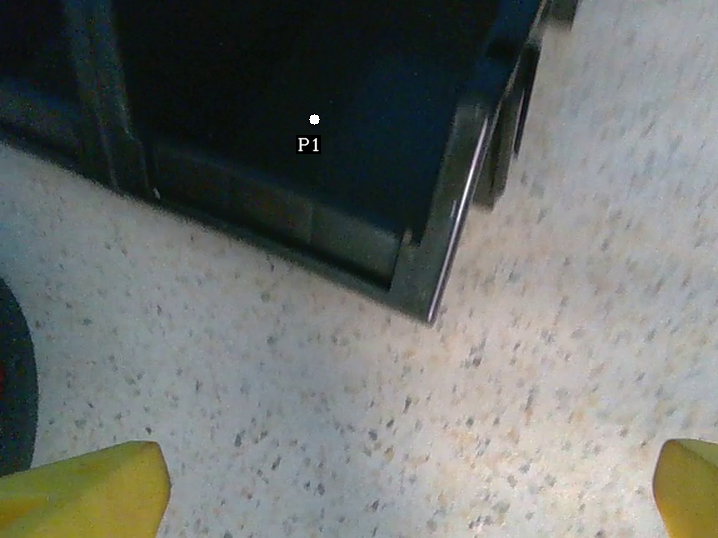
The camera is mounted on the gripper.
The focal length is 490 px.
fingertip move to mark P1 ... Left by 0.04 m, up by 0.04 m, forward by 0.14 m
